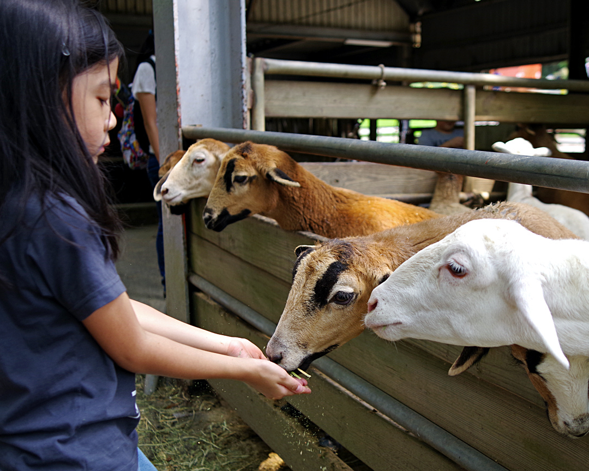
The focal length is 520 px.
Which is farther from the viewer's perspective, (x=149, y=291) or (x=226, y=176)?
(x=149, y=291)

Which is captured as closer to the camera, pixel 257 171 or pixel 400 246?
pixel 400 246

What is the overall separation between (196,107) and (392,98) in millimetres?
1779

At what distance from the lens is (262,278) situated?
2.94m

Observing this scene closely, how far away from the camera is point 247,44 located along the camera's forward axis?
485 inches

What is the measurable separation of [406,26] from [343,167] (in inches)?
281

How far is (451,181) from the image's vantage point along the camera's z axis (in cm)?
438

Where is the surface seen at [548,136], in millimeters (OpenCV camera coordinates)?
(2585, -1011, 5312)

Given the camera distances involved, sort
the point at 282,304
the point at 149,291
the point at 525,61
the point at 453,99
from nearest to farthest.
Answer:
the point at 282,304 → the point at 453,99 → the point at 149,291 → the point at 525,61

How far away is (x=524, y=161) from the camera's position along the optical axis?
1312mm

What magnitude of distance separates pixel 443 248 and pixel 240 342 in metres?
0.68

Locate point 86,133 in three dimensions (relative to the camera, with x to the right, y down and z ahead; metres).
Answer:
(-0.48, -0.24, 1.21)

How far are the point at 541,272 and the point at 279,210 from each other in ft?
5.97

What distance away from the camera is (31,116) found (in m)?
1.08

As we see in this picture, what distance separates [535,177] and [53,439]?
1245 mm

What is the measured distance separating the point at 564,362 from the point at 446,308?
36 centimetres

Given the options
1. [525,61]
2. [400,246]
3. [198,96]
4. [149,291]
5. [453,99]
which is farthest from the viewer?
[525,61]

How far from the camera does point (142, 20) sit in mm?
8703

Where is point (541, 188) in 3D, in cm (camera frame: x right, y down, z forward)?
(226, -43, 480)

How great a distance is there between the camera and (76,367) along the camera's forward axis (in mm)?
1139

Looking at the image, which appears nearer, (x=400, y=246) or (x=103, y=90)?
(x=103, y=90)

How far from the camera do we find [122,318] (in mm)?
1135

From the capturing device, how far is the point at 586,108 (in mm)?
5328
